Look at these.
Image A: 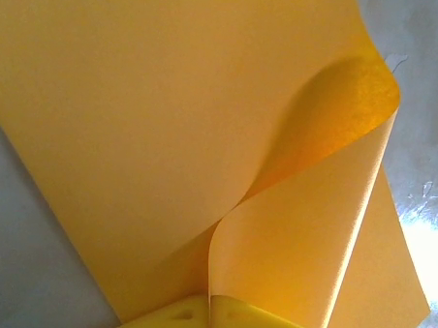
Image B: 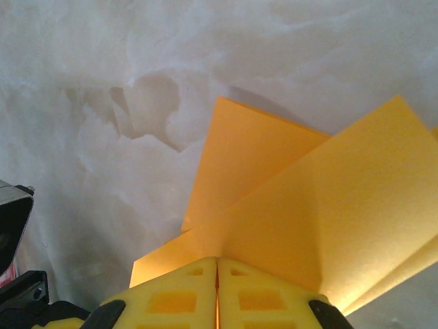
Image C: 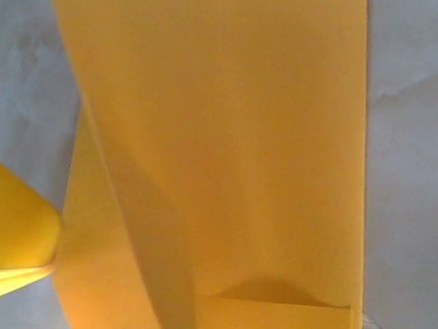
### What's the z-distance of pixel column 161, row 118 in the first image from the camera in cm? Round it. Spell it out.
Eight centimetres.

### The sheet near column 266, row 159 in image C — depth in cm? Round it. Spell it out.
Eleven centimetres.

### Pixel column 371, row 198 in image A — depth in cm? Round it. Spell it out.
Fourteen centimetres.

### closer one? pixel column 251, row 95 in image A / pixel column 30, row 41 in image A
Pixel column 30, row 41 in image A.

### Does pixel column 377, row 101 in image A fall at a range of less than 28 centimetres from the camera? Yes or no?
Yes.

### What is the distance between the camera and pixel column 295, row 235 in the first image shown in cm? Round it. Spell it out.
Eleven centimetres.

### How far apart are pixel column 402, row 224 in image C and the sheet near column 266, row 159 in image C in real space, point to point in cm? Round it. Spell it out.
Three centimetres.

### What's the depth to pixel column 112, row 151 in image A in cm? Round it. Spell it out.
Seven centimetres.

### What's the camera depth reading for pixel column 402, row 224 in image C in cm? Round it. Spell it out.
Nine centimetres.

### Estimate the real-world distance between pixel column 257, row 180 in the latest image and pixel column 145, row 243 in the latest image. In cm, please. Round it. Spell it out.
Four centimetres.

